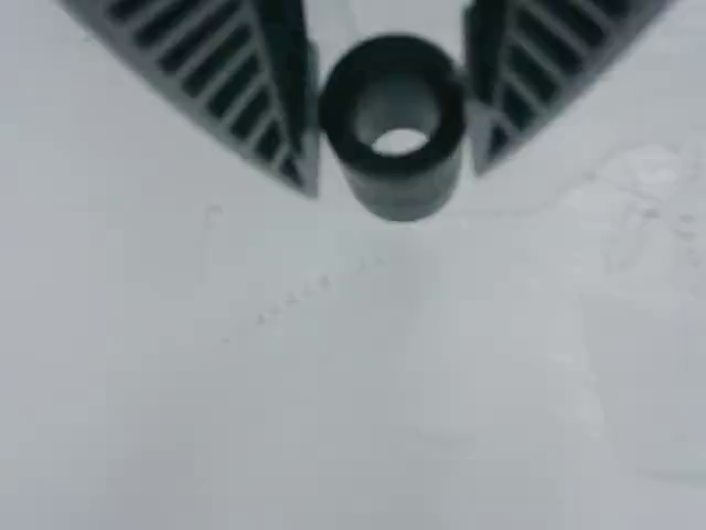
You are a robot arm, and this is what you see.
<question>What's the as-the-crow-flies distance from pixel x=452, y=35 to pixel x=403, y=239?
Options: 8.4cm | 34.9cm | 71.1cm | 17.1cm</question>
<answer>8.4cm</answer>
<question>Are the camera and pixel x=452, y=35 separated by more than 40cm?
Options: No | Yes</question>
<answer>No</answer>
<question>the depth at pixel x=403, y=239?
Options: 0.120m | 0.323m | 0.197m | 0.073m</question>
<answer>0.197m</answer>
